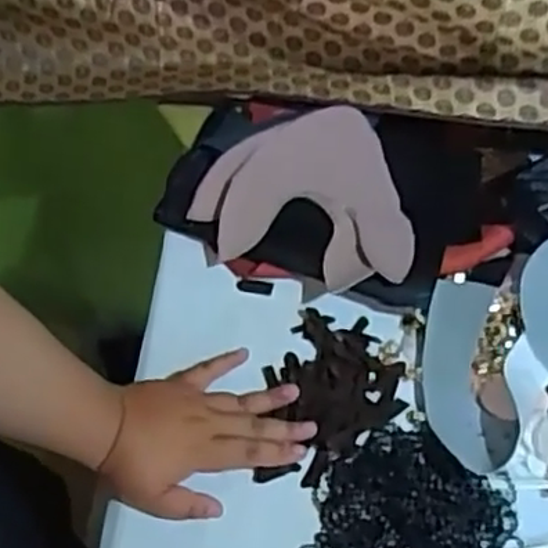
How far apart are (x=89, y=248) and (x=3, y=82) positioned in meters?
0.45

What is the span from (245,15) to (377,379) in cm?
37.1

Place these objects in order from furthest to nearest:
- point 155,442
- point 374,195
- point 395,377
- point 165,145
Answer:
point 165,145, point 374,195, point 395,377, point 155,442

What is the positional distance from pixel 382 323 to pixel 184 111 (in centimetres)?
28.1

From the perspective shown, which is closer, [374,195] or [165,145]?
[374,195]

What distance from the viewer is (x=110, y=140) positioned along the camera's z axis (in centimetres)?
110.0

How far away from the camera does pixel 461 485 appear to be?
24.77 inches

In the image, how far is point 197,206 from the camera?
0.70 metres

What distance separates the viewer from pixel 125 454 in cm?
57.7

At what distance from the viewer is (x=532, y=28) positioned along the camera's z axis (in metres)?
0.69

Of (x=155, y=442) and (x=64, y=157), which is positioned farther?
(x=64, y=157)

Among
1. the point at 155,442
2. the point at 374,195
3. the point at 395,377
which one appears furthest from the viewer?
the point at 374,195

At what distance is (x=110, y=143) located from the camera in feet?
3.62

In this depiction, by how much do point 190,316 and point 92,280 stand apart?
1.954 ft

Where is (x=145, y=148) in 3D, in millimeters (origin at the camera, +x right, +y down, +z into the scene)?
(-176, -168, 1110)

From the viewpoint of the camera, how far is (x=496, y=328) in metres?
0.70

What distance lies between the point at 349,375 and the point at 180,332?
0.506ft

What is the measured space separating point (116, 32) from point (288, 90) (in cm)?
18.0

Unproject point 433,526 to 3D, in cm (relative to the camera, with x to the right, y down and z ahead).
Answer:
(11.9, 19.0, 60.6)

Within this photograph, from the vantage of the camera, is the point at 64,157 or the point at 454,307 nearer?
the point at 454,307

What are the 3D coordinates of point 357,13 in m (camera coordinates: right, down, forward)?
(0.070, -0.225, 0.754)

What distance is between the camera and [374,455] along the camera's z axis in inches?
25.24

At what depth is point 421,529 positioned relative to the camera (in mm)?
604
